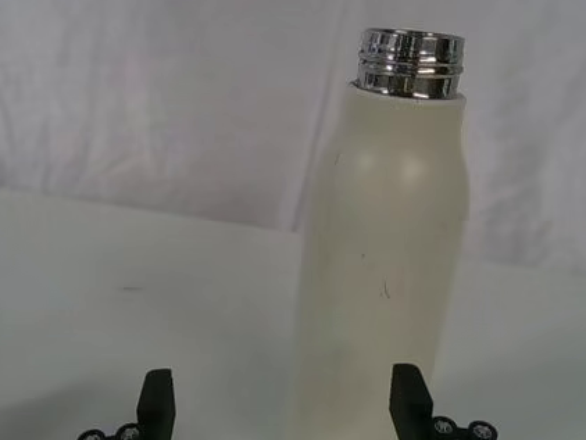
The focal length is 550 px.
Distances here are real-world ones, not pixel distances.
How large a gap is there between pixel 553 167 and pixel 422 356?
0.425m

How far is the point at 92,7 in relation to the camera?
1.927 feet

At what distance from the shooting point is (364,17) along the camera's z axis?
549 millimetres

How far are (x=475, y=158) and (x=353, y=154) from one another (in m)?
0.415

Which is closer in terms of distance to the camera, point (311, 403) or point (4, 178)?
point (311, 403)

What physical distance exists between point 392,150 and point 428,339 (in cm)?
8.0

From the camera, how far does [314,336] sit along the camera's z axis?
240 millimetres

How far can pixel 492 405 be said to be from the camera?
36.0 centimetres

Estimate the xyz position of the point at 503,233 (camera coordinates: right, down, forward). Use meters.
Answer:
(0.230, 0.015, 0.612)

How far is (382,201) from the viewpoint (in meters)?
0.205

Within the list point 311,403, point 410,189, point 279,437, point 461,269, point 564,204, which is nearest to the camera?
point 410,189

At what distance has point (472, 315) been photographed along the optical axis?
464mm

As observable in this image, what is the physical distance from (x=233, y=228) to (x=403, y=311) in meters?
0.395

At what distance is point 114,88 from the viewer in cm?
61.9

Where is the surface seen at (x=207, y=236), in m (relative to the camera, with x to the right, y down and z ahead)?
(-0.090, 0.017, 0.569)

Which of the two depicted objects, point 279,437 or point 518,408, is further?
point 518,408

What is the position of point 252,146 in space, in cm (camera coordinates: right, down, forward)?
(-4.7, -8.4, 61.8)

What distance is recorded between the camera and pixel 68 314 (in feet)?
1.359

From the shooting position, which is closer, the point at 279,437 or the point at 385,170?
the point at 385,170

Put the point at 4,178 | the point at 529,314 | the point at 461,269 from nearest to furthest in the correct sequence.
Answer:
the point at 529,314, the point at 461,269, the point at 4,178

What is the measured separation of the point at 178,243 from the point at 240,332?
167 mm

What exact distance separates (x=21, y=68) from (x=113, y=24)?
13.4 centimetres

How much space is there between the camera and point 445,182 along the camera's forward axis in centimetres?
20.2
